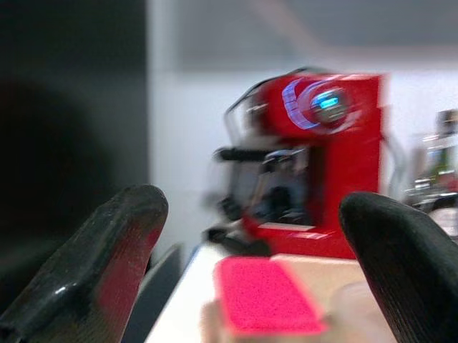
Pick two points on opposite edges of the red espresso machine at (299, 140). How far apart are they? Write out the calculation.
Physical size ≈ 27.9 cm
Edge pixels: (293, 253), (304, 72)
Apparent size = √((304 − 293)² + (253 − 72)²) = 181 px
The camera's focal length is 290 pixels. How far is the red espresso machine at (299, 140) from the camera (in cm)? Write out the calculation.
Depth = focal length × physical size / apparent size = 290 × 27.9 / 181 = 44.7 cm
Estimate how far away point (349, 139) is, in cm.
44.2
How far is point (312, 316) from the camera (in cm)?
19.3
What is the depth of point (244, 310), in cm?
19.6
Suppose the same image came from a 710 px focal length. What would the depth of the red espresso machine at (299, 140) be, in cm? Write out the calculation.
Depth = focal length × physical size / apparent size = 710 × 27.9 / 181 = 109.4 cm
